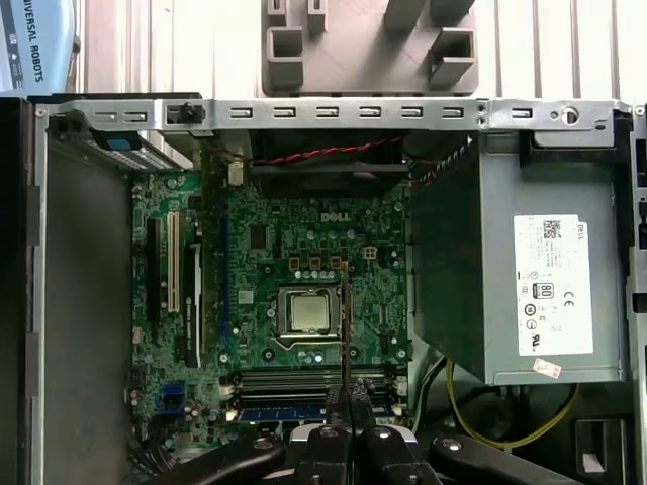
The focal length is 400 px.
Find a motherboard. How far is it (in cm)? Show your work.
Position in the image: (239, 308)
Edge pixels: (132, 306), (405, 306)
Span in the image = 405 − 132 = 273 px
Physical span ≈ 24.3 cm
Distance from the camera = focal length × physical span ÷ span in the image = 400 × 24.3 ÷ 273 = 35.6 cm
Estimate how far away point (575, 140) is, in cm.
21.3
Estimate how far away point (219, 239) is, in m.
0.328
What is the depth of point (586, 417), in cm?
22.5
